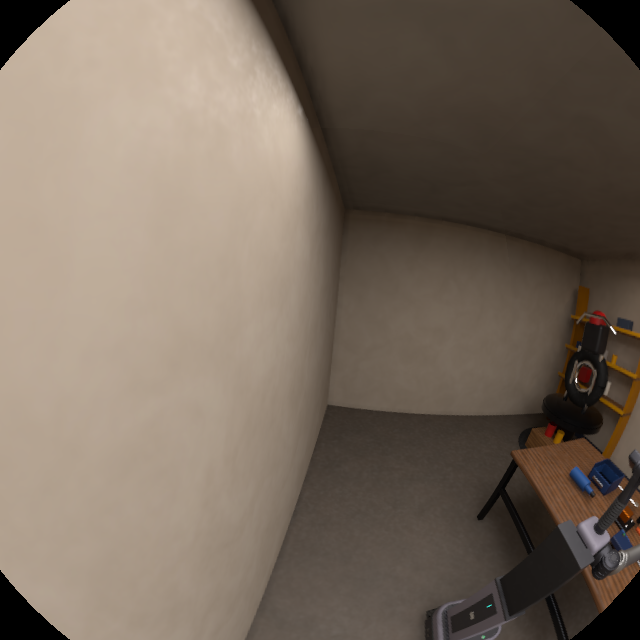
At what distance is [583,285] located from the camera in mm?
2487

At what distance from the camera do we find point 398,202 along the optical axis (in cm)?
258.8

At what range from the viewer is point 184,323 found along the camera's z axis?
408 millimetres

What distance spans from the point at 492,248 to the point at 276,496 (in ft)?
12.802

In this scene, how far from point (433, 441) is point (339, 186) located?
334.3 centimetres

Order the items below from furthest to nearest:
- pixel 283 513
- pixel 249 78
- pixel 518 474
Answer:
pixel 518 474 > pixel 283 513 > pixel 249 78

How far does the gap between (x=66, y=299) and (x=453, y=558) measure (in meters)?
2.529

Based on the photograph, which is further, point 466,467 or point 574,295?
point 574,295

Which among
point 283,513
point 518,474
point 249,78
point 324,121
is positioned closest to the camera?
point 249,78

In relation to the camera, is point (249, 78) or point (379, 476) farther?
point (379, 476)

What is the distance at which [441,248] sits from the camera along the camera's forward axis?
3.050 meters

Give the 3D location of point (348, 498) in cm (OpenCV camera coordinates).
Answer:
(27.1, 169.7, 188.8)

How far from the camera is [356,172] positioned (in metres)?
1.905

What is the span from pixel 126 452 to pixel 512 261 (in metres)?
4.294

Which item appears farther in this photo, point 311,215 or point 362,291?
point 362,291

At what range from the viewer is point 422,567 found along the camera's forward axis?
1.057 metres

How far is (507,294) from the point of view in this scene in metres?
2.957

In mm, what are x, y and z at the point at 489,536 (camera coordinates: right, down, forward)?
(1508, 1927, 1175)

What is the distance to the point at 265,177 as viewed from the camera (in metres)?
0.651

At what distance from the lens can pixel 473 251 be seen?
2964mm

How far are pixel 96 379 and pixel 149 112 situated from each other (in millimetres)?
384

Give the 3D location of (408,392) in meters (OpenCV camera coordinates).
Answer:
(1.356, 1.111, 3.475)

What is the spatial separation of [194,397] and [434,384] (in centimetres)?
365.7
